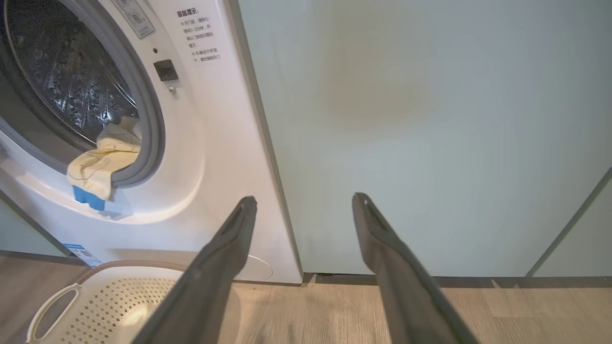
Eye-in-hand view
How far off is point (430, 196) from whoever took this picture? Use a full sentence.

Relative to the camera, point (430, 196) sits at a depth of 0.316 m.

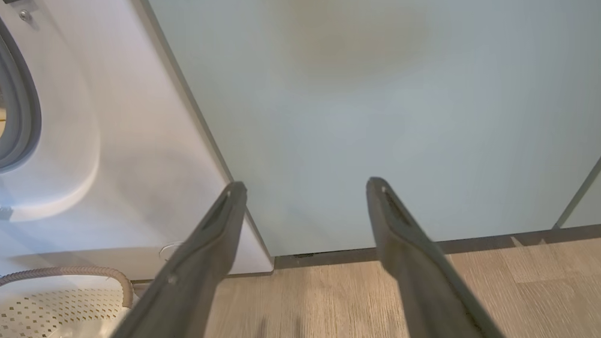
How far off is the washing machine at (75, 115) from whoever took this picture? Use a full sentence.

Relative to the camera, the washing machine at (75, 115) sits at a depth of 0.293 m.

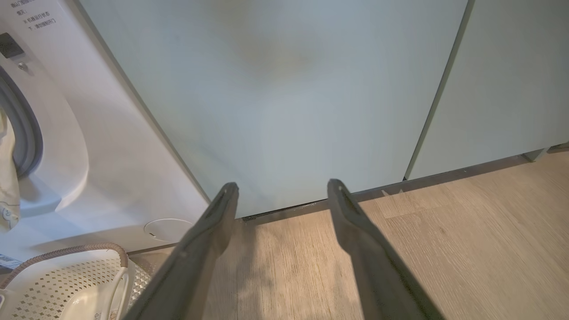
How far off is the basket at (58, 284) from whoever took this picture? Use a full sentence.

Relative to the camera, the basket at (58, 284) sits at a depth of 0.450 m.

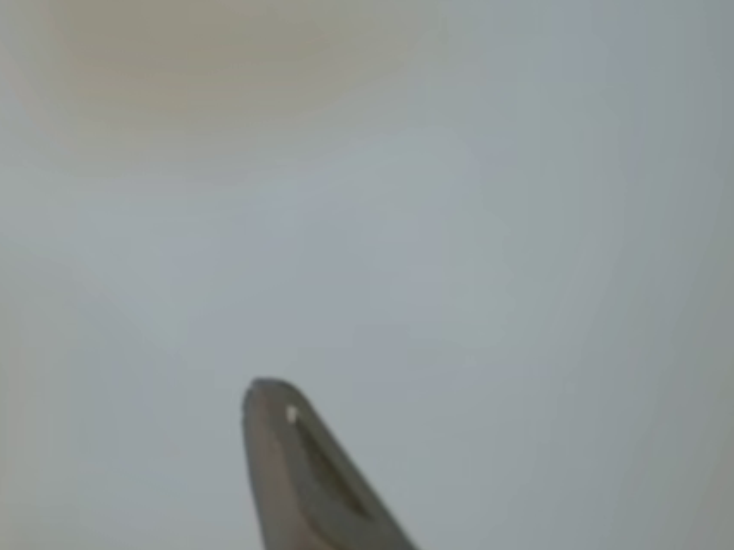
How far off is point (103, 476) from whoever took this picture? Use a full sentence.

Relative to the camera, point (103, 476) sits at a depth of 0.357 m.

